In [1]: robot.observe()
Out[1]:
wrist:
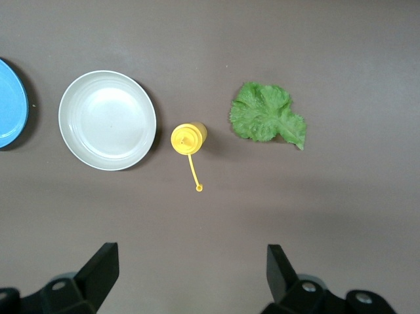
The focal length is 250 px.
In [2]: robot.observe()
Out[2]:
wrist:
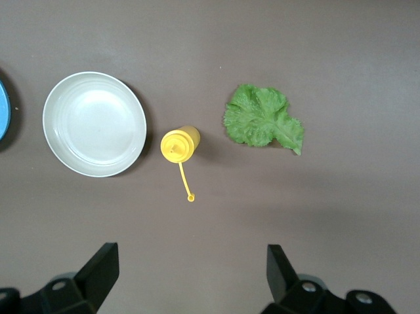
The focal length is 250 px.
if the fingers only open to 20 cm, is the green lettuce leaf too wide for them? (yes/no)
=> no
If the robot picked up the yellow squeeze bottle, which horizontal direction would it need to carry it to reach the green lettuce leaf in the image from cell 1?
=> right
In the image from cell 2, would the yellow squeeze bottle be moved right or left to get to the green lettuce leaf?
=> right
